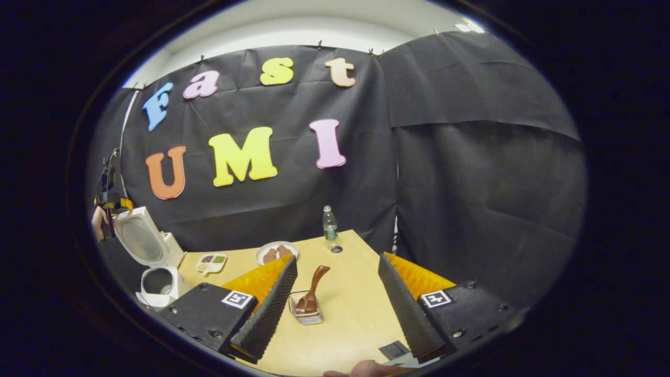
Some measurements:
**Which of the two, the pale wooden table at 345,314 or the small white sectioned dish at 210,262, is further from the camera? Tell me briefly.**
The small white sectioned dish is more distant.

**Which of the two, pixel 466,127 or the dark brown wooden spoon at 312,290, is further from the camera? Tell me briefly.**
Pixel 466,127 is more distant.

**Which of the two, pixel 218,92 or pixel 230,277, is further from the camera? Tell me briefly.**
Pixel 218,92 is more distant.

